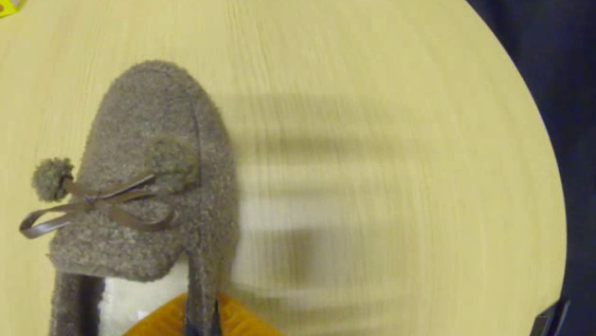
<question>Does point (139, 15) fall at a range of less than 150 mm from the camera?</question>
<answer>No.</answer>
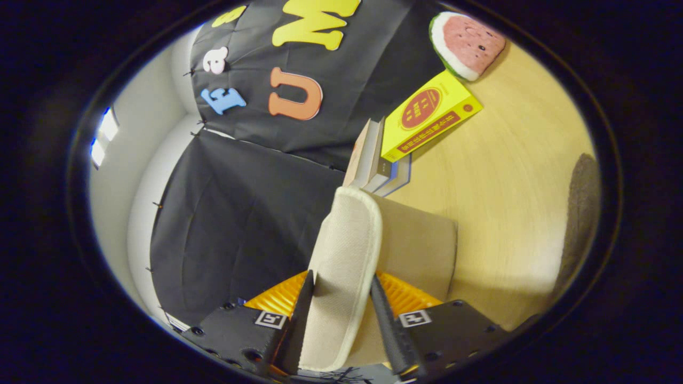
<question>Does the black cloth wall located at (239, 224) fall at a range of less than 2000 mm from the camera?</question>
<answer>Yes.</answer>
